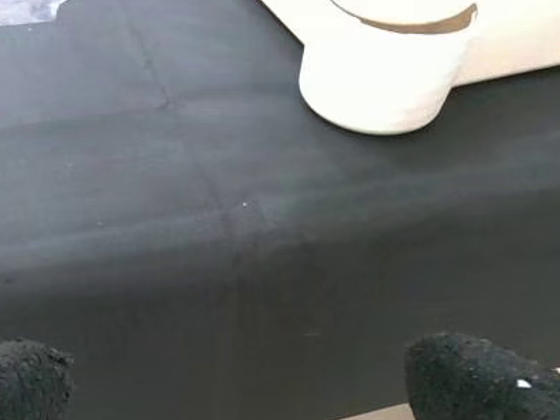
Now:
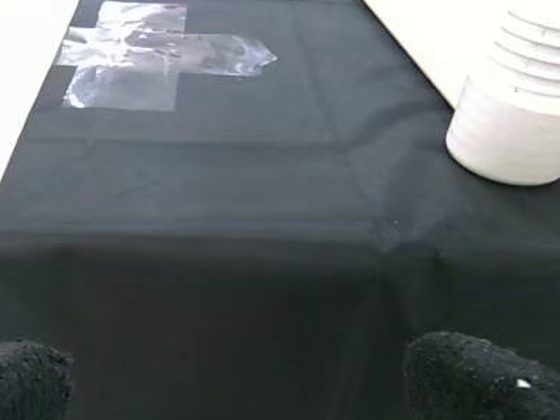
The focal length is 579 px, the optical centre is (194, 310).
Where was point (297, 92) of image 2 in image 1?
[105, 36]
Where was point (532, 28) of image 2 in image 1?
out of view
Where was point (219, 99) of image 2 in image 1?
[7, 62]
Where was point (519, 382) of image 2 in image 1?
on the gripper
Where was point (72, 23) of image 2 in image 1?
out of view
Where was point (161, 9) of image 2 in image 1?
out of view
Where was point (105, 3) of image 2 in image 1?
out of view
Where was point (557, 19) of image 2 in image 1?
out of view
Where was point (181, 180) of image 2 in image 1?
out of view
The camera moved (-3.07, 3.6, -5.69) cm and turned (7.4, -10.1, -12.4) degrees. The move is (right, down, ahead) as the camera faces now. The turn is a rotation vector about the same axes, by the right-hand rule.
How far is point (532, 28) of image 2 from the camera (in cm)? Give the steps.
In image 1: out of view, so can't triangulate
Depth ≈ 22.1 cm
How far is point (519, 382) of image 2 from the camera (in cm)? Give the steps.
In image 1: it moves with the camera, so can't triangulate
Depth ≈ 7.6 cm
